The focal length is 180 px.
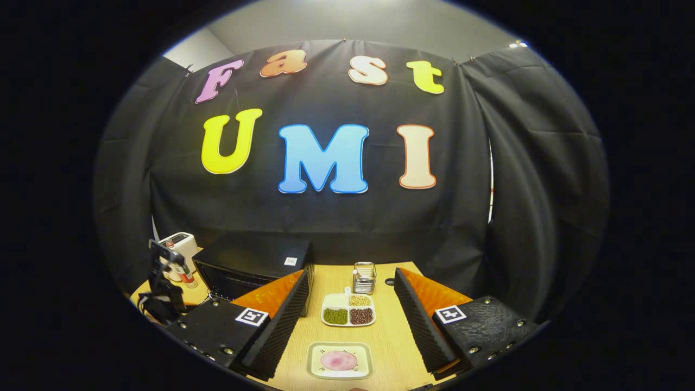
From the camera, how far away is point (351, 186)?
25.49 inches

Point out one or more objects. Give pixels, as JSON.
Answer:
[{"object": "small dish", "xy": [340, 360]}]

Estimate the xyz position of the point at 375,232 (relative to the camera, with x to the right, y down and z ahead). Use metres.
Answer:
(0.107, 0.150, 0.683)

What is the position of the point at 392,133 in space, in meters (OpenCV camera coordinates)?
(0.173, -0.295, 0.625)

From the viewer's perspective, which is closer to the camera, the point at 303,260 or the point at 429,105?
the point at 303,260

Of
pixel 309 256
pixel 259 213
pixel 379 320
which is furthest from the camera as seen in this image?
pixel 259 213

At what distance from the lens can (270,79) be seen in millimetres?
543

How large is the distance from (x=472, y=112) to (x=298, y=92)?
839 millimetres

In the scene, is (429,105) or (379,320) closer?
(379,320)

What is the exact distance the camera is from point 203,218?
1.936ft

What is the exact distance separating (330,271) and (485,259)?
2.604 feet

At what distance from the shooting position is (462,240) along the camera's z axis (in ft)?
2.220

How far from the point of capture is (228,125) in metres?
0.559

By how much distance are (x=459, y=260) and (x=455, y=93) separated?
38.16 inches

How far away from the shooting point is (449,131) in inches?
24.86

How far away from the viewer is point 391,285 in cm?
55.5

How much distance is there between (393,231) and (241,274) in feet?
1.885

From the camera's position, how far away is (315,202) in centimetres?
65.5
